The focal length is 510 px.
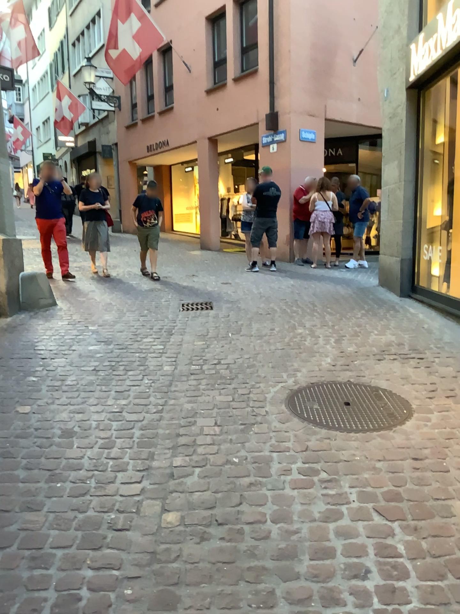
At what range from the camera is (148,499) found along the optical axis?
2094 mm

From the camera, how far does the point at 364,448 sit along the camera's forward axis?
2.43 meters

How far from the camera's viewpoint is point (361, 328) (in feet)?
14.8

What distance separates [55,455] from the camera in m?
2.44

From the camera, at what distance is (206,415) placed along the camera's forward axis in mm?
2881

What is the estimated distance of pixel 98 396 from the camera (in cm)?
315

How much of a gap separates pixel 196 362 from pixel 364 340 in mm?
1405

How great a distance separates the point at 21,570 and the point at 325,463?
130 centimetres

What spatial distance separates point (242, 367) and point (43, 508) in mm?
1835

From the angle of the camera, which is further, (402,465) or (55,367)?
(55,367)

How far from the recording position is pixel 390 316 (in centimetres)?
487

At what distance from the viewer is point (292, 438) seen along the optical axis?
2.56 m

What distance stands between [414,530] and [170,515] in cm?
91

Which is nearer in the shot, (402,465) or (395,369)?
(402,465)

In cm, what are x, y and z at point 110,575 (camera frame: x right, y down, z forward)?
(-39, 91, 168)

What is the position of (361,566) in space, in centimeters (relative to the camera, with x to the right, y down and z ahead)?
(44, 87, 168)

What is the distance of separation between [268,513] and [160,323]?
3014 mm

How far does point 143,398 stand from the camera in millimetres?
3119

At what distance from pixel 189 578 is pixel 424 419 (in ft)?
5.20

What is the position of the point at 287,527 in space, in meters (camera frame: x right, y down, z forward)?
(0.22, 0.84, 1.87)
